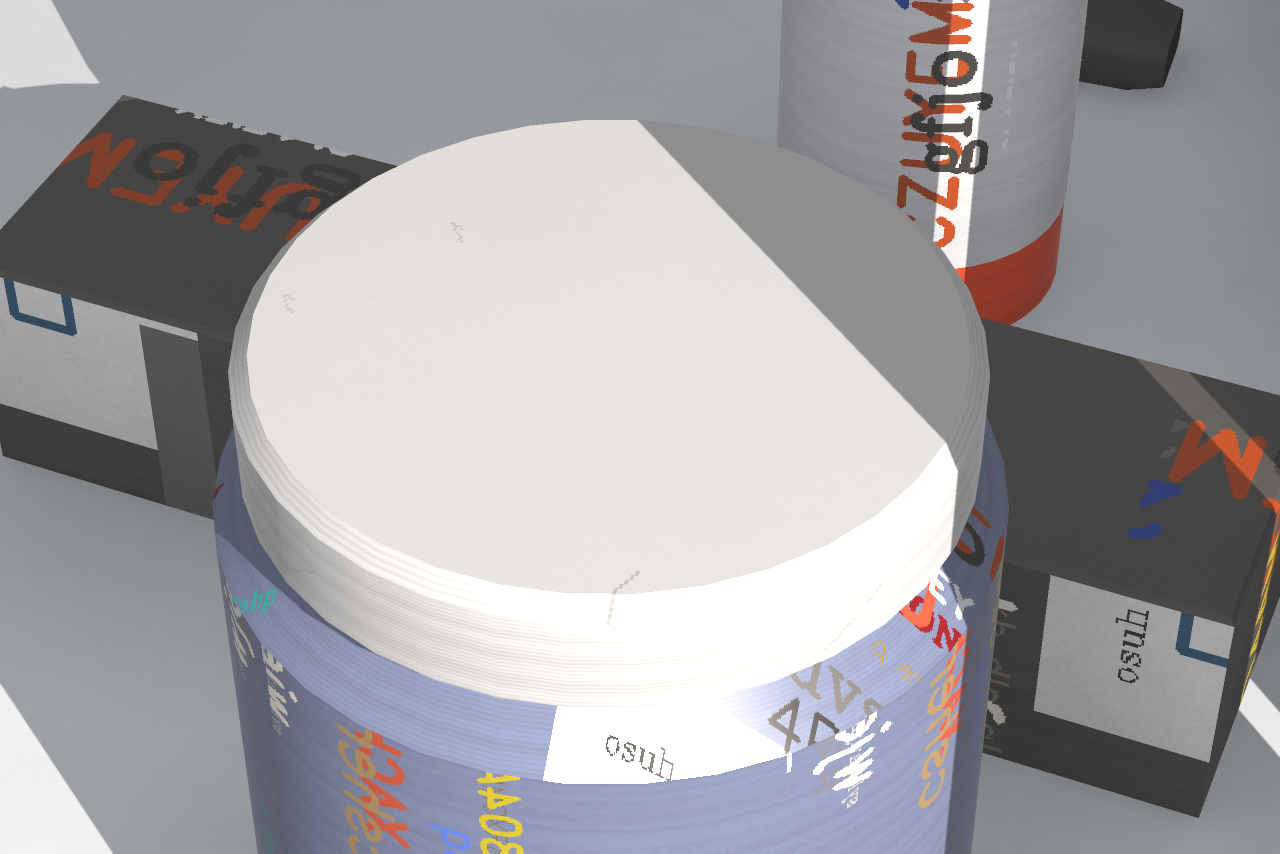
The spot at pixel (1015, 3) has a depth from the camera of 0.429 m.
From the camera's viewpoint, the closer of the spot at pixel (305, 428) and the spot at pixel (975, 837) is the spot at pixel (305, 428).
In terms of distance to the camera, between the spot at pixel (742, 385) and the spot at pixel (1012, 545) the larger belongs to the spot at pixel (1012, 545).
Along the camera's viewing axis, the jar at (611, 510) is 0.282 m out.
